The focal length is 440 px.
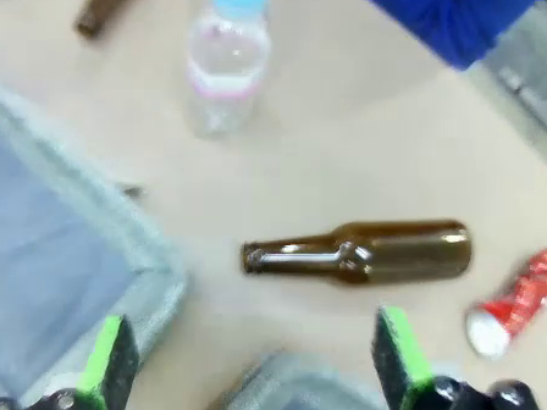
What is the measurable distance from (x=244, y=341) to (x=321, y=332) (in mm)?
65

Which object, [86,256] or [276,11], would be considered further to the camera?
[276,11]

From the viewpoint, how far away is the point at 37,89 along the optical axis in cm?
35.2

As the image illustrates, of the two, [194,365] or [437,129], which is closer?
[194,365]

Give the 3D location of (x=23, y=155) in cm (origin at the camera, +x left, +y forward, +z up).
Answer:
(20.6, 32.4, 4.2)

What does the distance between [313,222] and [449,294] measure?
151 mm

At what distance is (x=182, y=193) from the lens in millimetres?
360

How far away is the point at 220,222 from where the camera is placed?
0.362m

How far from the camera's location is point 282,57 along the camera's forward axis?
409mm

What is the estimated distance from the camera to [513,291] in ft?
1.223

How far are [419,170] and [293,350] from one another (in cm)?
20.7

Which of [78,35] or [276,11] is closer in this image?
[78,35]

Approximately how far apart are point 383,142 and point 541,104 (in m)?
1.527

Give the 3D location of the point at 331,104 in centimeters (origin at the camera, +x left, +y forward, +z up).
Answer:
(-5.5, 40.8, 9.5)

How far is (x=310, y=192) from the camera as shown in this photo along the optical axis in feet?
1.260

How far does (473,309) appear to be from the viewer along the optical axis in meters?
0.393

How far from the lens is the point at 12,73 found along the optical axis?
350 mm

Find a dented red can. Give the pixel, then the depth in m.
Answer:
[515, 302], 0.364 m
